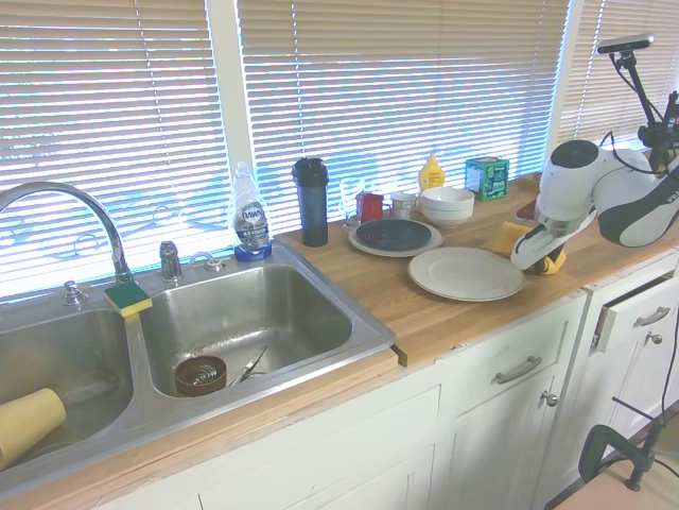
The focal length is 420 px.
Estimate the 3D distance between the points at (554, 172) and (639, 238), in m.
0.166
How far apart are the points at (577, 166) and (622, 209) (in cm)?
9.6
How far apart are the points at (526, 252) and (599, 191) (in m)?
0.167
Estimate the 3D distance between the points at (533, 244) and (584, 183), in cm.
15.7
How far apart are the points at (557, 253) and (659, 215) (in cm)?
29.5
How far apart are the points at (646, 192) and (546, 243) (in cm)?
22.7
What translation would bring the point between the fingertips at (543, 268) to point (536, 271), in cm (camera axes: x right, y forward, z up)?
-2.7, -2.1, -0.7
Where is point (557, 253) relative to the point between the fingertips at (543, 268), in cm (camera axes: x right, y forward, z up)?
0.9, -4.4, 3.4
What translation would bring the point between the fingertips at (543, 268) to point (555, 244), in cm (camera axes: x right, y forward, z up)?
-2.5, -10.2, 5.2
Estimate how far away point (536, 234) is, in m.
0.821
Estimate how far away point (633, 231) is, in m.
0.663
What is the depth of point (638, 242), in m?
0.678
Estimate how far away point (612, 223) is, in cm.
67.8
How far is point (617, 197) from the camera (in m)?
0.683
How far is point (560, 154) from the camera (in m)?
0.714
